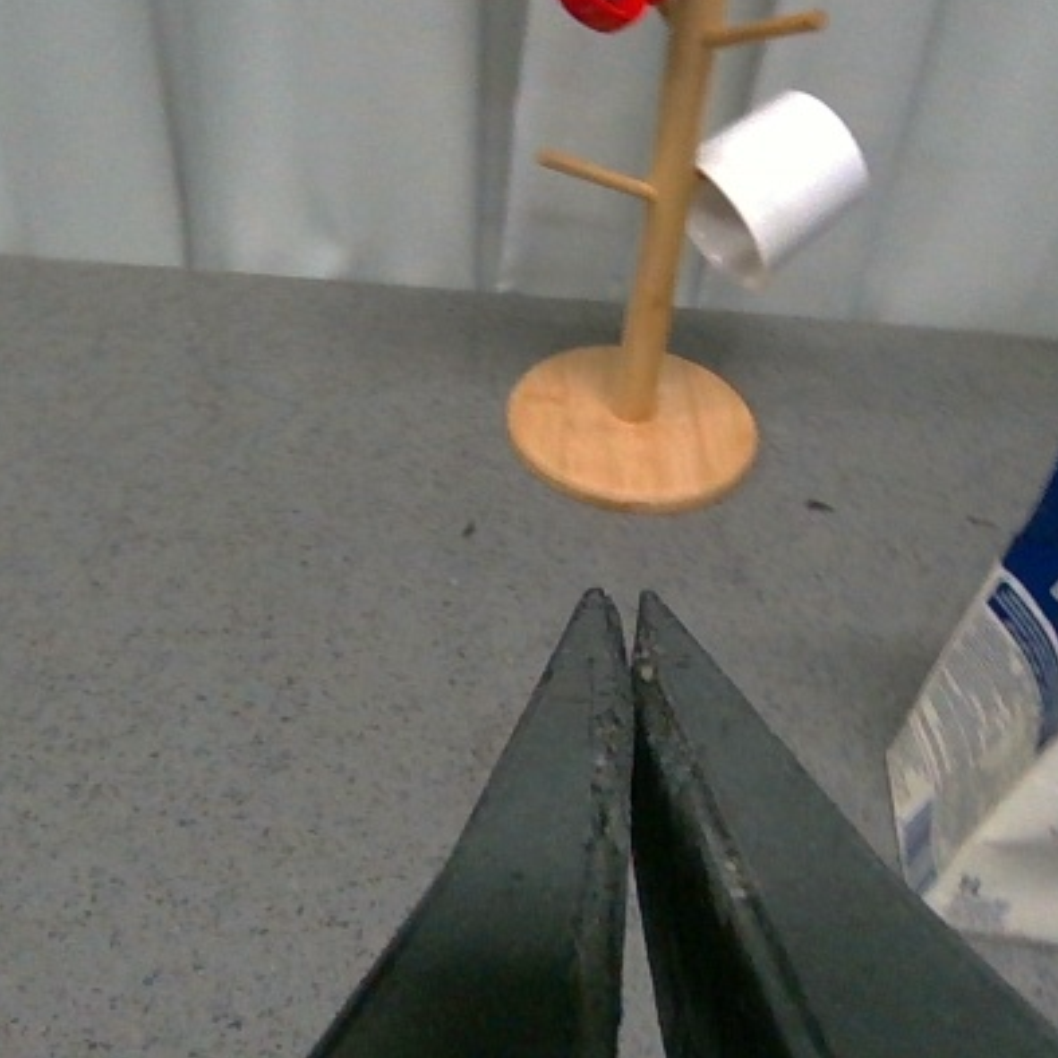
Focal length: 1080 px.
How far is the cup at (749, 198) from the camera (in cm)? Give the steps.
Actual size ≈ 9.2 cm
Edges: (699, 245), (839, 116)
Size in the image = √((839 − 699)² + (245 − 116)²) = 190 px
Distance = focal length × actual size / size in the image = 1080 × 9.2 / 190 = 52.3 cm
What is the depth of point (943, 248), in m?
0.659
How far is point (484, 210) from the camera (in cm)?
66.2
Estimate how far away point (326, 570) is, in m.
0.474
